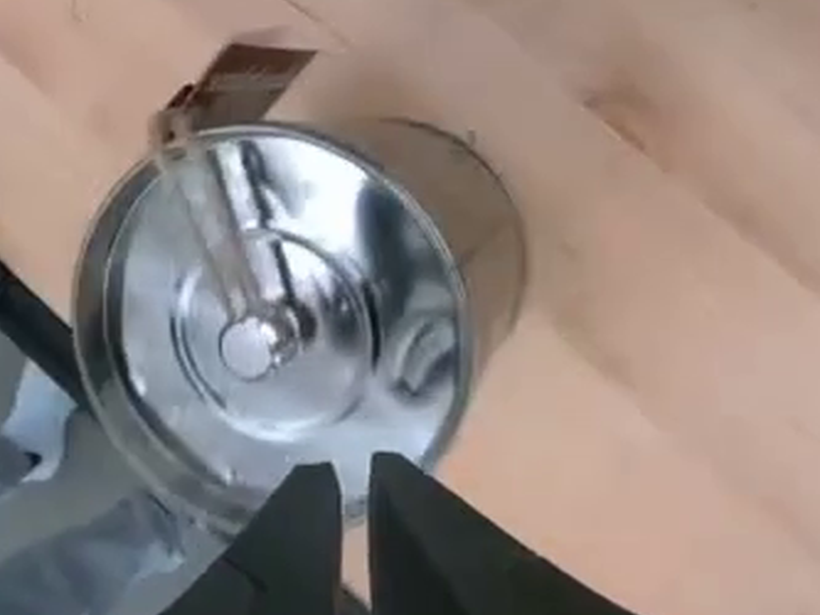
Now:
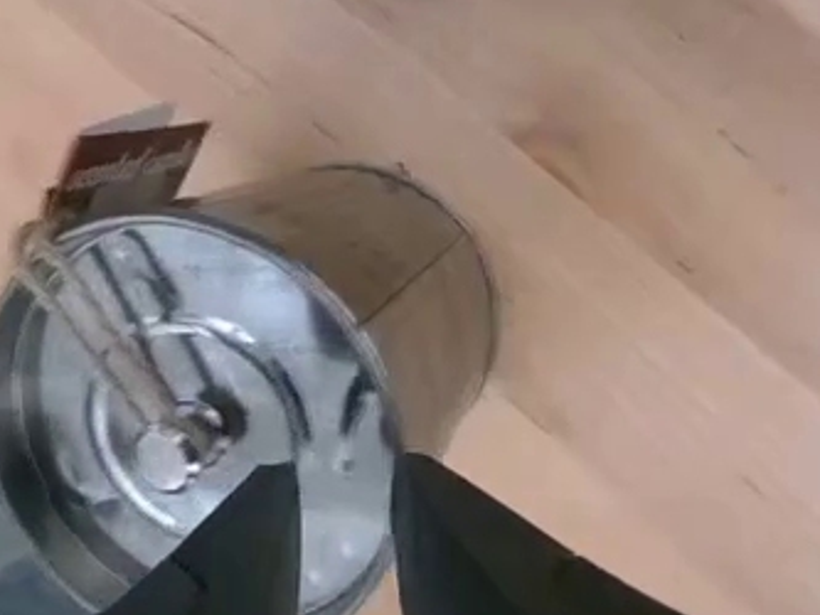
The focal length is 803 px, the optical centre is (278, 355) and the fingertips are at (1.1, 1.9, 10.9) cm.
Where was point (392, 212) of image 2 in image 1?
[457, 172]
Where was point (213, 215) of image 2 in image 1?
[320, 131]
